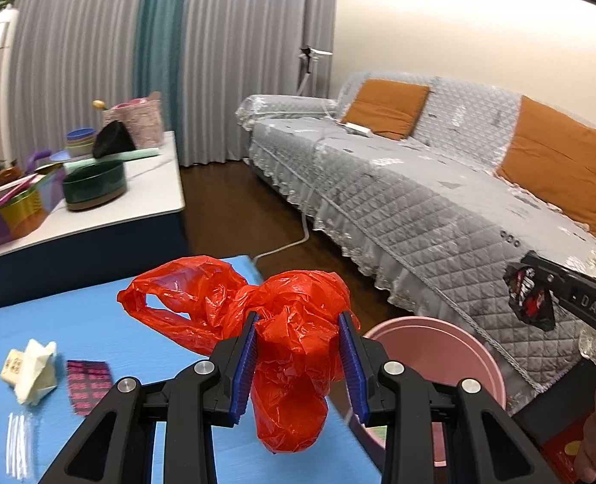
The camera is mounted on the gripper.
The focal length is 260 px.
### Are the camera and the spot at pixel (369, 281) separated by more than 60 inches? (yes/no)
no

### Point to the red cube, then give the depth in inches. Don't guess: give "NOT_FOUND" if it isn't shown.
NOT_FOUND

### Locate the counter and estimate the distance from the camera (inches). Don't guess: give "NOT_FOUND" if it isn't shown.
(146, 204), 15.1 inches

### Measure the sofa at (429, 196) to the spot at pixel (327, 292), straight line. Give it in inches. Don't guess: give "NOT_FOUND" if it isn't shown.
22.0

### Relative to the camera, is the spot at pixel (386, 110) nearer than the spot at pixel (305, 167)? (yes/no)
no

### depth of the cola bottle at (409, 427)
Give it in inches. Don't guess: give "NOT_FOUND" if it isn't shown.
NOT_FOUND

### Compute the norm of the vector from the bag at (296, 359) to the spot at pixel (282, 312). Give it in inches. Don't guess: give "NOT_FOUND" if it isn't shown.
0.8

### Where in the image can you see any bin? Don't guess: give "NOT_FOUND" if it isn't shown.
(442, 359)

